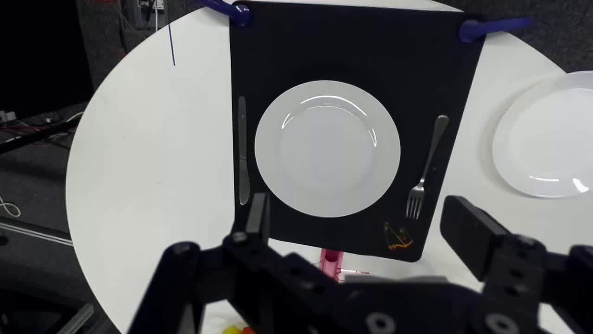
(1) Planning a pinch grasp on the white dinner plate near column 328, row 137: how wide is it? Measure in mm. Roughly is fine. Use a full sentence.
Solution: Side to side, the width of the white dinner plate near column 328, row 137 is about 237 mm.
